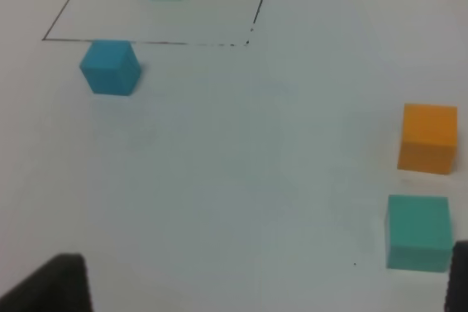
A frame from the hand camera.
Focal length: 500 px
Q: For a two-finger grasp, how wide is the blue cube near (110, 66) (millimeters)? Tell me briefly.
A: It's about 61mm across.
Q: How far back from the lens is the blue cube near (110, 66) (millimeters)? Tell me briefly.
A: It's roughly 481mm from the lens.
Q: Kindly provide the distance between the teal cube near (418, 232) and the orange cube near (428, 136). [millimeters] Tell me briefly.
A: 83mm
